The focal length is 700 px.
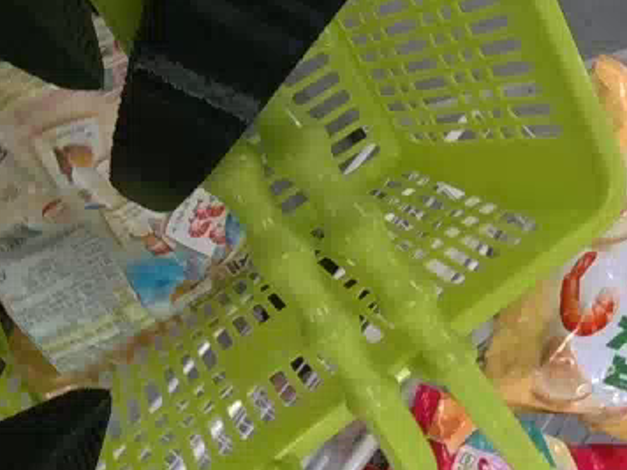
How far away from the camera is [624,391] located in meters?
0.492

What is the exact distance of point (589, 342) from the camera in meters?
0.479

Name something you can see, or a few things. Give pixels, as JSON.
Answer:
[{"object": "tan packet", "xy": [67, 284]}, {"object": "slotted green basket", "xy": [571, 152]}]

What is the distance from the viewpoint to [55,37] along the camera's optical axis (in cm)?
14.6

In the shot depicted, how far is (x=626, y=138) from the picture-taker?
511mm

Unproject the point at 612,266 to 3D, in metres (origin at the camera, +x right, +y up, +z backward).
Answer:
(0.219, -0.023, -0.492)

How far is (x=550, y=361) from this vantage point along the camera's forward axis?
1.555 ft

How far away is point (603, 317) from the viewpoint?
1.586 ft

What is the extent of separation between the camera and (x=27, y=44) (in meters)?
0.149

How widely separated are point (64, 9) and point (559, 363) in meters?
0.420

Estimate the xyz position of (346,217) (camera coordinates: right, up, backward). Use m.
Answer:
(0.007, 0.003, -0.136)

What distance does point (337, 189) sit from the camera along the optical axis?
5.32 inches

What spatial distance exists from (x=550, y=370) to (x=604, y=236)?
0.107 meters
